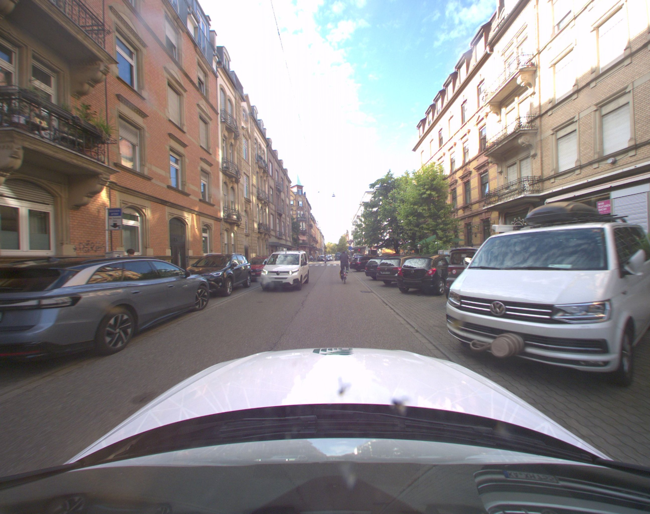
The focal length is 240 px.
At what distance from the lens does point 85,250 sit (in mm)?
7741

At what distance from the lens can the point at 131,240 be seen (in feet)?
34.2

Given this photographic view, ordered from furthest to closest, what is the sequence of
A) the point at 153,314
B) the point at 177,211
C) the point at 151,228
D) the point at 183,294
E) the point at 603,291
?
the point at 177,211 > the point at 151,228 > the point at 183,294 > the point at 153,314 > the point at 603,291

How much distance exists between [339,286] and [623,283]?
984 centimetres

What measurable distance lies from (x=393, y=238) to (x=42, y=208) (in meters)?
29.3

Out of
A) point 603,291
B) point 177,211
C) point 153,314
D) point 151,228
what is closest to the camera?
point 603,291

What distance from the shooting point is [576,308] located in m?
2.71

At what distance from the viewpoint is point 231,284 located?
32.0 ft

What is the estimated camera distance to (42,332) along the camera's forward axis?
302 centimetres

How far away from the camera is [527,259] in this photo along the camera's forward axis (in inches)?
181

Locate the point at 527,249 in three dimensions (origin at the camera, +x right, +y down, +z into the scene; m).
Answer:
(4.49, -0.14, 5.52)

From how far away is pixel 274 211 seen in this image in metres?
33.1

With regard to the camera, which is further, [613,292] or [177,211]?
[177,211]

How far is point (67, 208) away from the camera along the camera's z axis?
23.8ft

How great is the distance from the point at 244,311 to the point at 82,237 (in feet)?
19.2

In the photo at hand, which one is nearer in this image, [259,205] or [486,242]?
[486,242]

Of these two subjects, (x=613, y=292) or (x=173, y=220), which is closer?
(x=613, y=292)

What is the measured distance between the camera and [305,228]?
68.9 m

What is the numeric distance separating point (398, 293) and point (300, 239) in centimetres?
5922

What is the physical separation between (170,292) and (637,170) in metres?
16.6

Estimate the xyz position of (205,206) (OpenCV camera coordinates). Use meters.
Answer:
(-7.85, -3.06, 15.41)

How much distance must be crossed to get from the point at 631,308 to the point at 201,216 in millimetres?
16896

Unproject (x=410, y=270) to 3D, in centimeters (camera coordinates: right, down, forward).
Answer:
(304, 54, 910)
